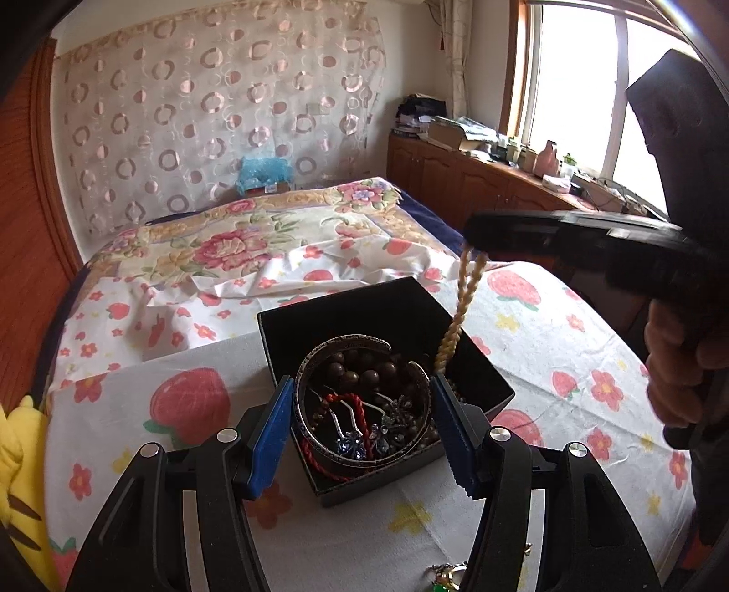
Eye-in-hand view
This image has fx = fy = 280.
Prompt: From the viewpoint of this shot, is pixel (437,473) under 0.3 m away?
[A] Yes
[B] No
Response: [A]

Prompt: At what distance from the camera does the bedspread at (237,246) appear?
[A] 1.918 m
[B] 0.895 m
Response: [B]

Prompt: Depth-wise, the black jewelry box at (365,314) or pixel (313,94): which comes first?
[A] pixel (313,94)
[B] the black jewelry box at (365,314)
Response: [B]

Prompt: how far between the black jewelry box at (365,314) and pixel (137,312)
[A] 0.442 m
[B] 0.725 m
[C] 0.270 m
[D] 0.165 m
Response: [B]

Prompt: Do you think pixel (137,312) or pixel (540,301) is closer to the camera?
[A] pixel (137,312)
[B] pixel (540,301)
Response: [B]

